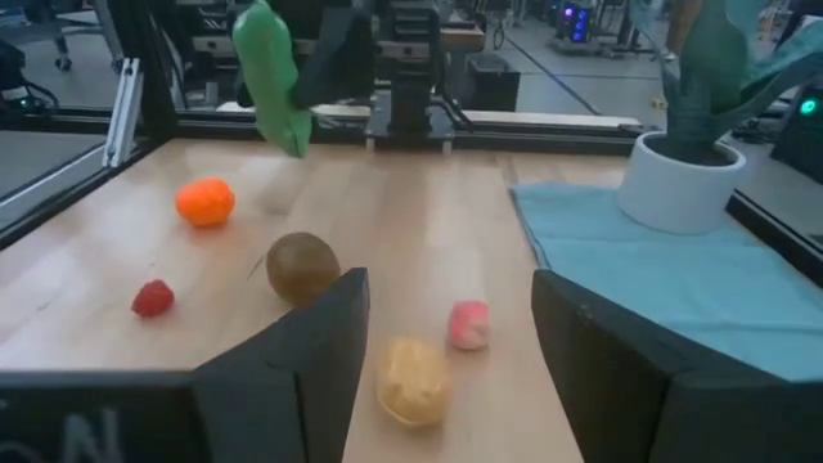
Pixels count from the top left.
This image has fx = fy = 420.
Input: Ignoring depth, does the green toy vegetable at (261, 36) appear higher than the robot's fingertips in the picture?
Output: Yes.
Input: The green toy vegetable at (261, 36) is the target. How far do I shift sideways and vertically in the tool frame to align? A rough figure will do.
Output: Shift 85 millimetres to the left and 72 millimetres up.
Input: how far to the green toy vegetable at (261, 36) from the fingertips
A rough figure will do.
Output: About 173 millimetres straight-line.
